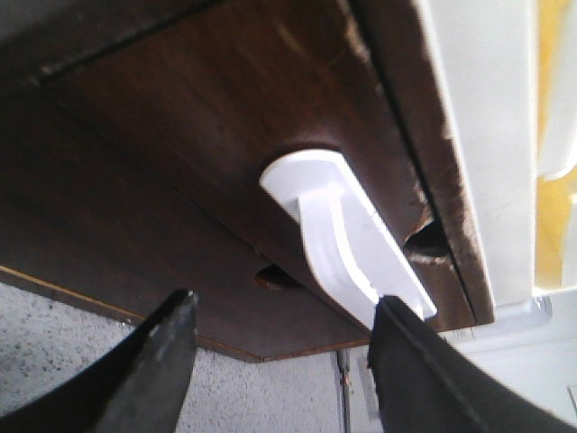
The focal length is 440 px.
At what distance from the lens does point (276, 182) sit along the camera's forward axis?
0.15m

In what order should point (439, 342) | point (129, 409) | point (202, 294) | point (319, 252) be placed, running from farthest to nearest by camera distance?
point (202, 294), point (319, 252), point (439, 342), point (129, 409)

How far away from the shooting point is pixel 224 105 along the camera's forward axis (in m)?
0.12

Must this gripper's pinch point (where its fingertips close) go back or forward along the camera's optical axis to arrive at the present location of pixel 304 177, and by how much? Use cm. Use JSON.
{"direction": "forward", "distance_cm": 3.3}

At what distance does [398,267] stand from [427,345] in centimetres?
12.6

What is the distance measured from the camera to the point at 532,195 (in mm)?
193

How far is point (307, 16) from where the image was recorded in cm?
10.3

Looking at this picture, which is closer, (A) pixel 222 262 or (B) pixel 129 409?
(B) pixel 129 409

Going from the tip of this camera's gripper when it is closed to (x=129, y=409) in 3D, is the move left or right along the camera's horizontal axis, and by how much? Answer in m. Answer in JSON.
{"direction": "left", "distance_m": 0.023}

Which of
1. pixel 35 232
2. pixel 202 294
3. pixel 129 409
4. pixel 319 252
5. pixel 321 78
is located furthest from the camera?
pixel 202 294

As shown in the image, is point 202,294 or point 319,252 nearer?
point 319,252

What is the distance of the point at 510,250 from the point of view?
0.790 ft

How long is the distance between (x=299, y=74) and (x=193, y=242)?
0.10 meters

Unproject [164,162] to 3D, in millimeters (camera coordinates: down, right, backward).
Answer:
(-11, -40, -143)

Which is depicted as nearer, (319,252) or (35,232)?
(319,252)

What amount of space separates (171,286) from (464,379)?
0.586 feet

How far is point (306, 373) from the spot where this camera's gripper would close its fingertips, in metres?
0.45

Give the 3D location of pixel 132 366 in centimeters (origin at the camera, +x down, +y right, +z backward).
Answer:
(2.9, -2.7, -7.6)

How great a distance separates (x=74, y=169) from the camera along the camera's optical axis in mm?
143

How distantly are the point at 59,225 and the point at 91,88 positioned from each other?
7.7 centimetres

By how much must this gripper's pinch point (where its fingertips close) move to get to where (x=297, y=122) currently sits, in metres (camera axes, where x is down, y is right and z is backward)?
(-0.056, 0.003, -0.016)

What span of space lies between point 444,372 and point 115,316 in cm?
22.9

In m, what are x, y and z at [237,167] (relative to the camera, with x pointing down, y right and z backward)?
(-0.010, -0.017, -0.148)

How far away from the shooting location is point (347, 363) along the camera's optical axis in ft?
2.18

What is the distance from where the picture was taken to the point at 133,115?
0.12 m

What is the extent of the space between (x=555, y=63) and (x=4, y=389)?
0.834ft

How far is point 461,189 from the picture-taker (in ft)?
0.57
